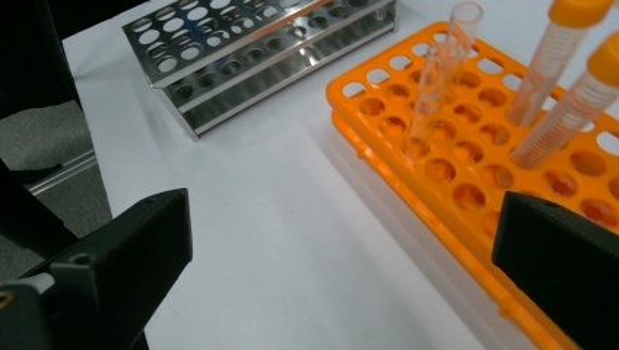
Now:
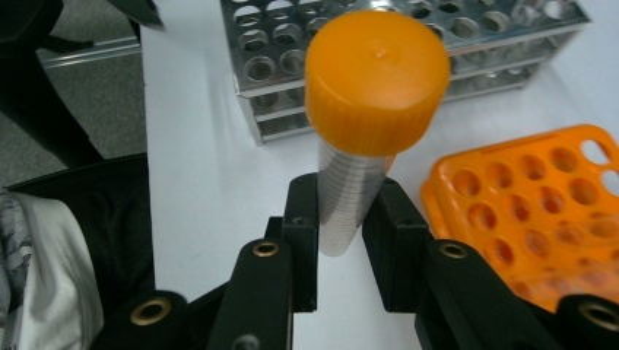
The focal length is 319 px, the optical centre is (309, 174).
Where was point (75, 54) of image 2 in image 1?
[46, 180]
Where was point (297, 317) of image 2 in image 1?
[261, 256]
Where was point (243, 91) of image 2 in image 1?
[154, 82]
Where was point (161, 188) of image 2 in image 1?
[119, 201]
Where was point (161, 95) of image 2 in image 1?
[106, 135]
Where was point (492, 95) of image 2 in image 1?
[374, 42]
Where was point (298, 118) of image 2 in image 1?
[219, 104]
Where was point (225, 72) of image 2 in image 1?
[156, 100]
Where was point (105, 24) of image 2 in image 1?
[69, 145]
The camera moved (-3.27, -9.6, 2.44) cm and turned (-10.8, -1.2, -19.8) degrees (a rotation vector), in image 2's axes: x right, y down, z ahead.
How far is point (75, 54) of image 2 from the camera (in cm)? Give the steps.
Same point in image 1: (46, 180)
Lens distortion: small
With the camera's turn undone = (46, 180) rotated by (10.8, 1.2, 19.8) degrees = (71, 30)
Parallax in y = 30 - 54 = -24 px
Pixels from centre = 30 - 174 = -144 px
Depth = (focal length * move down - pixels from centre * move ahead) / parallax = (319 * (-9.6) - (-144) * 2.44) / (-24) = (-3062.4 - (-351.36)) / (-24) = -2711.04 / (-24) = 113.0 cm
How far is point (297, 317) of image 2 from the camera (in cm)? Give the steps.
Same point in image 1: (261, 256)
Lens distortion: small
With the camera's turn undone = (261, 256) rotated by (10.8, 1.2, 19.8) degrees = (255, 176)
Parallax in y = 176 - 317 = -141 px
Pixels from centre = 176 - 174 = 2 px
Depth = (focal length * move down - pixels from centre * move ahead) / parallax = (319 * (-9.6) - 2 * 2.44) / (-141) = (-3062.4 - 4.88) / (-141) = -3067.28 / (-141) = 21.8 cm
